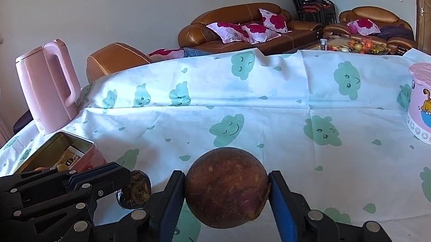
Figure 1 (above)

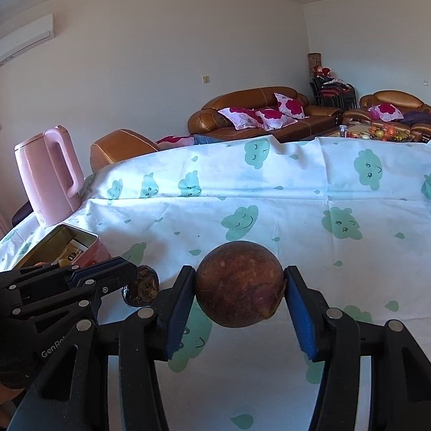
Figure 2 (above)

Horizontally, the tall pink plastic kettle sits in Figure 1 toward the left.
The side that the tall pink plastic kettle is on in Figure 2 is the left.
